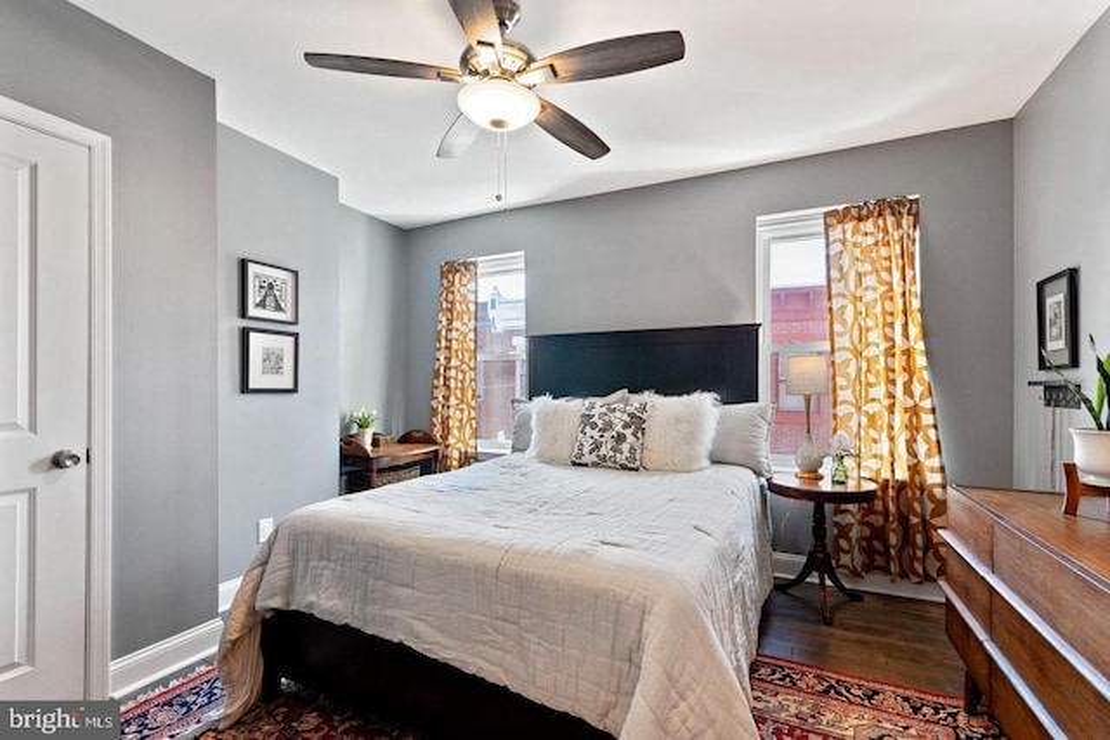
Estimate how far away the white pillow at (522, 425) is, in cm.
346.5
